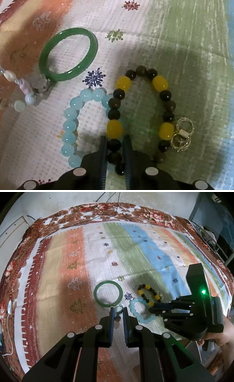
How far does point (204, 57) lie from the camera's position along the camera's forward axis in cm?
14.2

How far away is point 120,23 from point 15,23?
0.22m

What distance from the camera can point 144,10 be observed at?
0.18 metres

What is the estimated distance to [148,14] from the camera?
0.18 meters

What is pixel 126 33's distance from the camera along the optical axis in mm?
171

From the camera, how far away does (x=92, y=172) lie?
78 millimetres

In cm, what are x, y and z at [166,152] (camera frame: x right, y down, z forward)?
(3.9, 4.5, 11.7)

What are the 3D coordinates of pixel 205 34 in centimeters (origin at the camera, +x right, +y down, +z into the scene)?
(10.0, -7.0, 15.4)

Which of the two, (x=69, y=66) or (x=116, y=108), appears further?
(x=69, y=66)

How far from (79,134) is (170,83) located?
92 mm

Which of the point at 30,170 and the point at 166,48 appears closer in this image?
the point at 30,170

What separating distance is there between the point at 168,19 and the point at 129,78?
96mm

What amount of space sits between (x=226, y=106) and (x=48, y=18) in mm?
259

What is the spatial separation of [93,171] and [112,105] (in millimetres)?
65

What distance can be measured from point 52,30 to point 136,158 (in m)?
0.20

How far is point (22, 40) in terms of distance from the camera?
20.7cm

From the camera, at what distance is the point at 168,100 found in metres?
0.13

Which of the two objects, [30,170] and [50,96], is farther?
[50,96]

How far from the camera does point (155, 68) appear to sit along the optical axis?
0.15 m

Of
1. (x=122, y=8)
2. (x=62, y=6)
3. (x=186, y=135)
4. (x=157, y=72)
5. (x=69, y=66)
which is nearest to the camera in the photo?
(x=186, y=135)

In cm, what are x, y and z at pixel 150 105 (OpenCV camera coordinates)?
(2.8, 0.9, 13.4)

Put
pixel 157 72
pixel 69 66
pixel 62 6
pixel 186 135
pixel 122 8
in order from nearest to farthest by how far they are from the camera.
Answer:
pixel 186 135, pixel 157 72, pixel 69 66, pixel 122 8, pixel 62 6

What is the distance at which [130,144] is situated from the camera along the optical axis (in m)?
0.11
